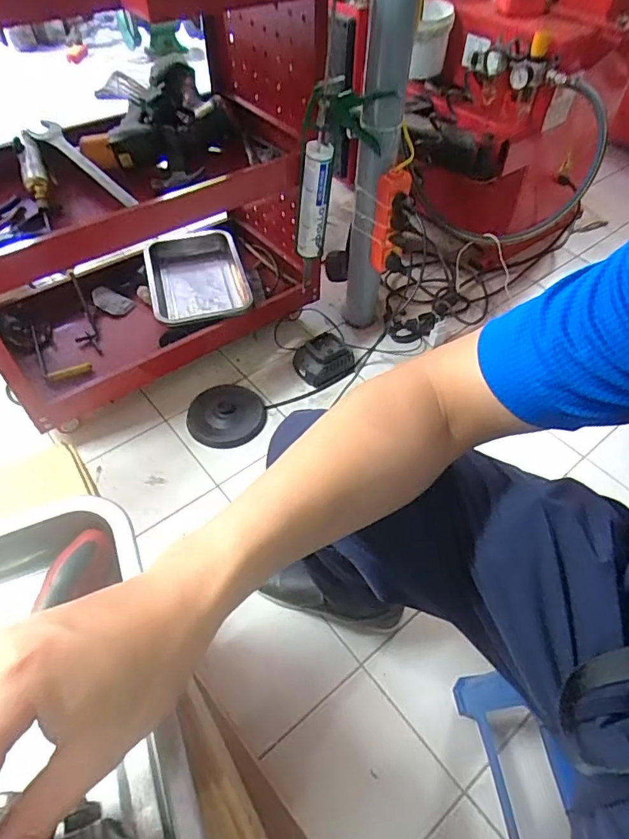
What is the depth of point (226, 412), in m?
1.020
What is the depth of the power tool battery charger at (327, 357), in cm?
112.1
